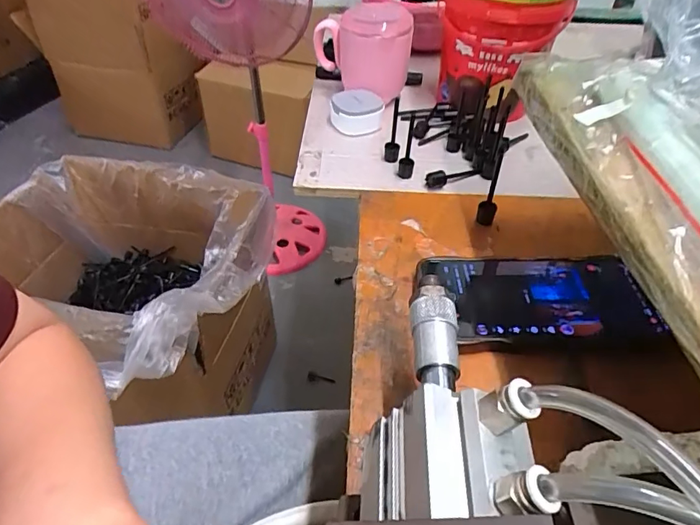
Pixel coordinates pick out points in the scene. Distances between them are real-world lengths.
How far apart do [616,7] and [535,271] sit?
75.9 centimetres

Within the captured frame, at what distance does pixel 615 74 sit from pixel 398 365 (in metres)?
0.214

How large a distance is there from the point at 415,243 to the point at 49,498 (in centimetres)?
28.7

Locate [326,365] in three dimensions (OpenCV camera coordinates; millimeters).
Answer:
(-57, 247, 1149)

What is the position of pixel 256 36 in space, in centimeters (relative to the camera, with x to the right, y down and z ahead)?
(-18.5, -44.6, 95.2)

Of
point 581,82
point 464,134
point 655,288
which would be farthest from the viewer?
point 464,134

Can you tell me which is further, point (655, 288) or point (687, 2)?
point (687, 2)

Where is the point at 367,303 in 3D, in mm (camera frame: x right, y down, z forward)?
(13, 30, 346)

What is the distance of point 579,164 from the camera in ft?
0.824

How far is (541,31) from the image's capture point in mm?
459

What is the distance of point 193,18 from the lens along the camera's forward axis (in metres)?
0.965

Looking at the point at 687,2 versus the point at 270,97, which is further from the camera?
the point at 270,97

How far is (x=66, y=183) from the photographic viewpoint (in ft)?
3.219

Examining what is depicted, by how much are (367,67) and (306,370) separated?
792 mm

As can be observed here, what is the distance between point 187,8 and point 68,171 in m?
0.405

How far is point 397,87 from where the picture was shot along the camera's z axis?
0.542 metres

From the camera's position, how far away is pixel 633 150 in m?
0.230

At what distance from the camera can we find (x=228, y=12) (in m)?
0.939

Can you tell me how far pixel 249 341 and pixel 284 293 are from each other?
0.365m

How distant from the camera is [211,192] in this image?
87.3 cm

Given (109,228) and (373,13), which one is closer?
(373,13)

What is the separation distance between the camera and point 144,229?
3.423 ft

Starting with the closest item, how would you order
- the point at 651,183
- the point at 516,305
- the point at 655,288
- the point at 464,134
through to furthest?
the point at 655,288 < the point at 651,183 < the point at 516,305 < the point at 464,134
